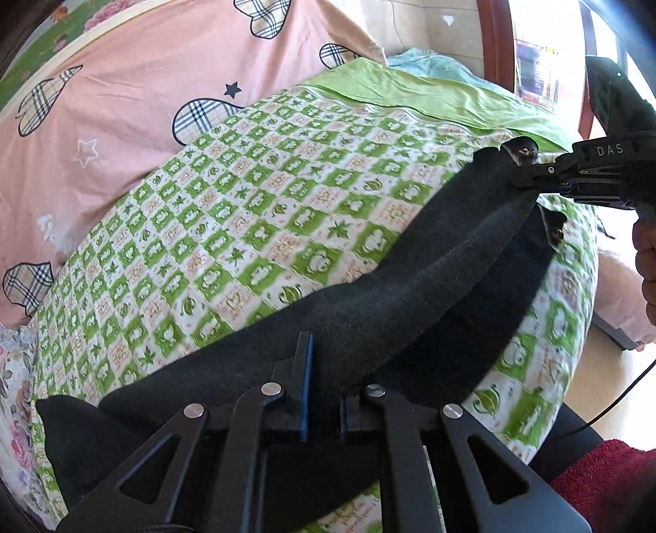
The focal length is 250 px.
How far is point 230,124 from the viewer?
0.45 m

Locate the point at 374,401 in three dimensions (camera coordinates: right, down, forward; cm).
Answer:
(1.7, 4.0, 7.3)

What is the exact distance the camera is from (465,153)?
0.27 metres

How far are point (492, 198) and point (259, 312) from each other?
0.755 feet

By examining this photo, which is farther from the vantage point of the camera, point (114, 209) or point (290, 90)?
point (290, 90)

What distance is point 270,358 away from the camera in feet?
0.51

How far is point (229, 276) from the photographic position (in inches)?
10.47

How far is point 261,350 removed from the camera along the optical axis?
162 millimetres

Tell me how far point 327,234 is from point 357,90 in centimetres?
46.8

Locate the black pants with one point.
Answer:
(411, 295)

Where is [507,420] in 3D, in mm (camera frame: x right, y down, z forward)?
(136, 106, 125)

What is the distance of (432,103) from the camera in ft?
1.31

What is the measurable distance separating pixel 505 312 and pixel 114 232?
557 millimetres

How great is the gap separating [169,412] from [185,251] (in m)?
0.23

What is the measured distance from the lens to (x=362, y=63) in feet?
1.81

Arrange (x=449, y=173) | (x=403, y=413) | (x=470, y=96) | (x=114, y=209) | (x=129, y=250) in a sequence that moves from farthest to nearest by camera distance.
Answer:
(x=470, y=96) > (x=114, y=209) > (x=129, y=250) > (x=449, y=173) > (x=403, y=413)

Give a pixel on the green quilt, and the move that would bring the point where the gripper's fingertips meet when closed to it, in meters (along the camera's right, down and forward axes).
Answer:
[254,230], offset (-0.085, -0.093, 0.177)

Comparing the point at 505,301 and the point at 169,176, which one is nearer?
the point at 505,301

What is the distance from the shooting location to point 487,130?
1.011 feet
